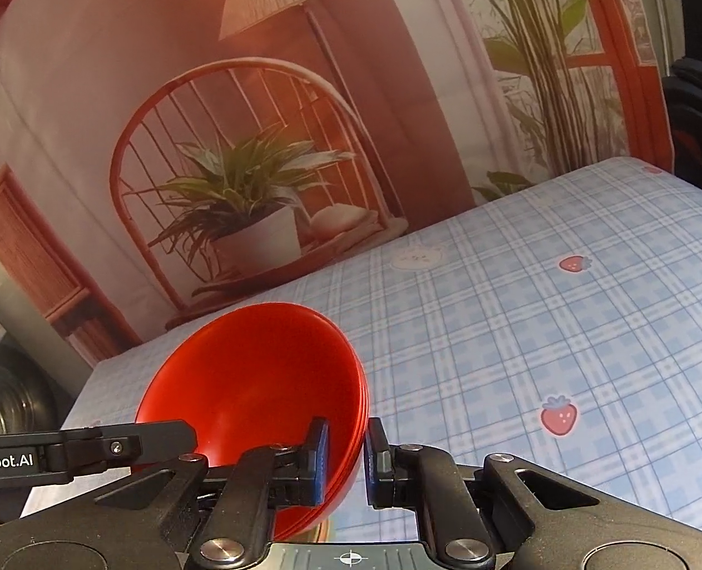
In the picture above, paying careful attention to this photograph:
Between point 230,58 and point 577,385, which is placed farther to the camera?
point 230,58

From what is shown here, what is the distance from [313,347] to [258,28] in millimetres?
482

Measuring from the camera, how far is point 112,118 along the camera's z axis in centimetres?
51.3

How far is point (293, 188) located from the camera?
59.7cm

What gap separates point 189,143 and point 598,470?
1.982 feet

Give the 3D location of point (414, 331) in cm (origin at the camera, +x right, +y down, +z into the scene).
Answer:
(5.7, 4.1, 36.6)

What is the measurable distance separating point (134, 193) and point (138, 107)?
140 millimetres

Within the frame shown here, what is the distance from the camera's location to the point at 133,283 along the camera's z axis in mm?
675

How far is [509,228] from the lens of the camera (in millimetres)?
429

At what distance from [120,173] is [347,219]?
1.206 feet

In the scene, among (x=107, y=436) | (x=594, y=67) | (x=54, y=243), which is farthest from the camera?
(x=54, y=243)

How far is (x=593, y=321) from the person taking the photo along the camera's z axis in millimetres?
278

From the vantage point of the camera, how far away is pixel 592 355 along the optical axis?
257 millimetres

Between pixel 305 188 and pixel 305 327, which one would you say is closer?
pixel 305 327

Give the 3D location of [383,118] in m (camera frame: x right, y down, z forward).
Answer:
(0.045, -0.233, 0.549)

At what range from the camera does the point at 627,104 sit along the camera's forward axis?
495 mm

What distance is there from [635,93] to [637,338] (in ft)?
1.569

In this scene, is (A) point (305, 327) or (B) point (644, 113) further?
(B) point (644, 113)

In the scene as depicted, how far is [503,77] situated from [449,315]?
14.83 inches

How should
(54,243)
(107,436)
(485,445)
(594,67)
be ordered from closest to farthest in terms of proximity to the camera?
(107,436) → (485,445) → (594,67) → (54,243)

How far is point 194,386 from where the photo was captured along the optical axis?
184 millimetres

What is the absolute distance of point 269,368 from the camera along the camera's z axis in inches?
7.30

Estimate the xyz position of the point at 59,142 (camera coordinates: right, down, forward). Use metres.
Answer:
(-0.463, -0.244, 0.520)
